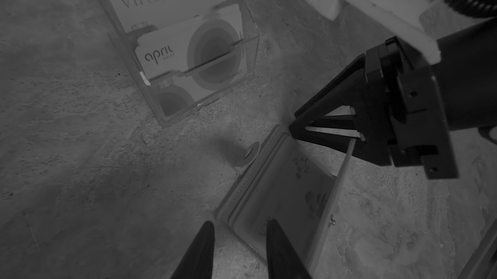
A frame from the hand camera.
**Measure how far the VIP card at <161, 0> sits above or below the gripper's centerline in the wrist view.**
up by 0.100 meters

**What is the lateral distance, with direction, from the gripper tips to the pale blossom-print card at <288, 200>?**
right by 0.044 meters

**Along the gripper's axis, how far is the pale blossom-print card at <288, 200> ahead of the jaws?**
approximately 0.060 meters

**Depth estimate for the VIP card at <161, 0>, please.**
approximately 0.132 meters

